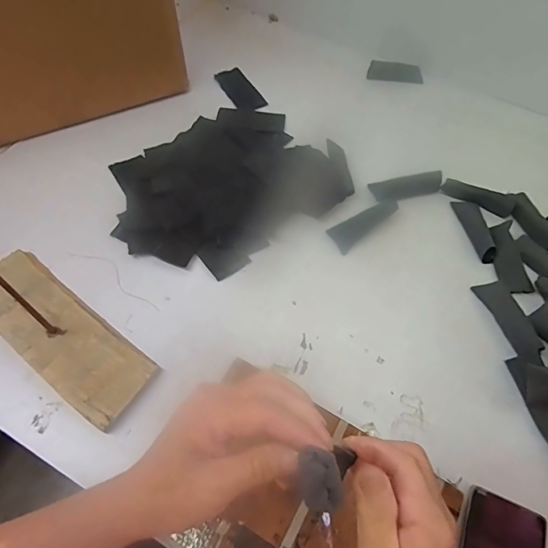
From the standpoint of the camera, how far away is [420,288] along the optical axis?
531 mm

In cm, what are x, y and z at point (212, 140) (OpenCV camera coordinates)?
(-9.7, -20.9, 62.2)

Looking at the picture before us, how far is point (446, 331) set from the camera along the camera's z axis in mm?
500

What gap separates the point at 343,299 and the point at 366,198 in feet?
0.56

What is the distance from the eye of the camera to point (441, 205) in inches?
23.47

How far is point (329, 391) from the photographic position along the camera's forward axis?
1.502ft

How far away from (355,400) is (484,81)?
28.16 inches

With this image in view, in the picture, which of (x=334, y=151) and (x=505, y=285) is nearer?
(x=505, y=285)

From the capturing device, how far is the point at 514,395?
455 mm

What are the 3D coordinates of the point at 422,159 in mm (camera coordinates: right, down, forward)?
(241, -186, 641)

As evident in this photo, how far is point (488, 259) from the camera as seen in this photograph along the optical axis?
1.816 ft

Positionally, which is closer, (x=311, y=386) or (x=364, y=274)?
(x=311, y=386)

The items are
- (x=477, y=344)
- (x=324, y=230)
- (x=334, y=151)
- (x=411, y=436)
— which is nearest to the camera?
(x=411, y=436)

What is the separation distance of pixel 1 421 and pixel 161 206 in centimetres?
31.8

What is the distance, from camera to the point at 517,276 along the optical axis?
0.53m

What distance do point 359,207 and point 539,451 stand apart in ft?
1.20

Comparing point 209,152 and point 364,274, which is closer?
point 364,274

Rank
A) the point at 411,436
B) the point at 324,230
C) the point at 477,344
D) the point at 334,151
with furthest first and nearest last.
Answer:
the point at 334,151 > the point at 324,230 > the point at 477,344 > the point at 411,436

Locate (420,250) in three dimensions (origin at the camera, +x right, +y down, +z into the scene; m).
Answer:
(0.208, -0.033, 0.560)

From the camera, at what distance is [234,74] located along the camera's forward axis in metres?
0.75

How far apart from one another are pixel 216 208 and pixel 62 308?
231 millimetres

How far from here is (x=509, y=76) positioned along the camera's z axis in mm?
781

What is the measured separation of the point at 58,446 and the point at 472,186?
65.9cm
